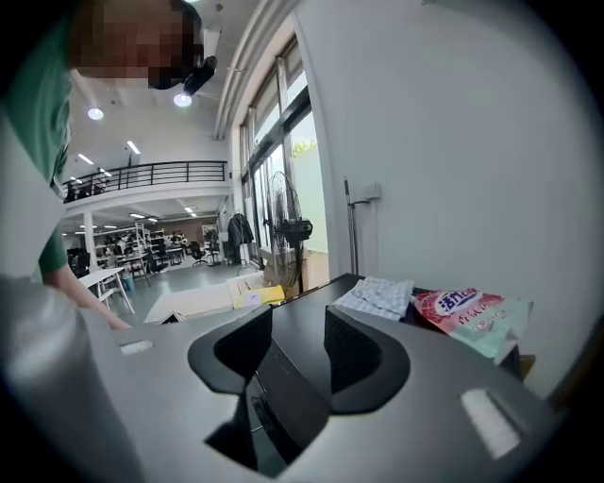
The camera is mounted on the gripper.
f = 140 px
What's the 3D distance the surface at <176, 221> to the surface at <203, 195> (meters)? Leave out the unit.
2.134

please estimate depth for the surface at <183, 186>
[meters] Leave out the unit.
3.489

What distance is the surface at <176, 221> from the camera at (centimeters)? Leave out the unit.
462.7

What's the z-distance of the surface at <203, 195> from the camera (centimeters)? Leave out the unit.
386.7

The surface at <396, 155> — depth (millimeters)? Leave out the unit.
561

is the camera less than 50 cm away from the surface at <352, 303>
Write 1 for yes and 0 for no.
1

